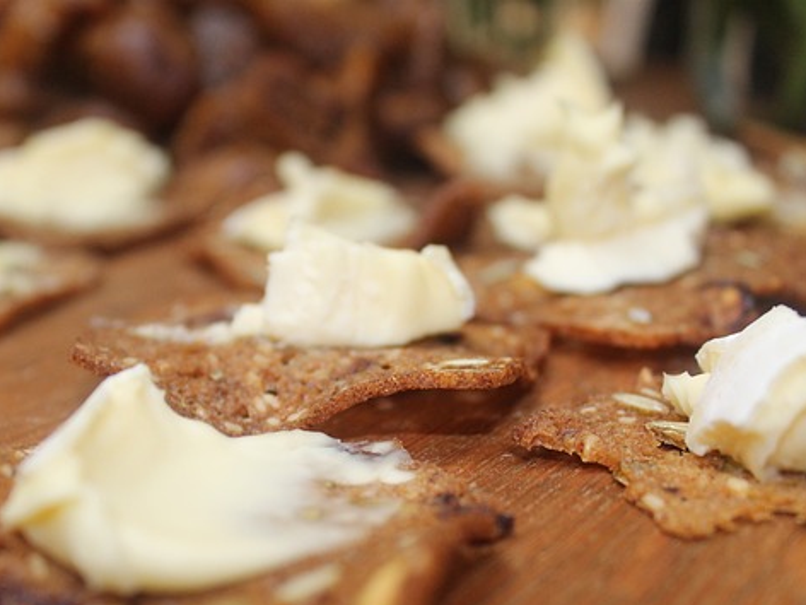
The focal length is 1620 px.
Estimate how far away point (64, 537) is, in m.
0.128
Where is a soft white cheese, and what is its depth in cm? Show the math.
Position in the image: (188, 493)
Edges: (14, 489), (393, 503)
Size in the image = √((393 − 14)² + (503 − 489)²) = 379 px
Physical size ≈ 3.1 cm
Depth = focal length × physical size ÷ size in the image = 1620 × 3.1 ÷ 379 = 13.3 cm
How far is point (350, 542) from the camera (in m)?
0.129
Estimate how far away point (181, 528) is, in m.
0.128
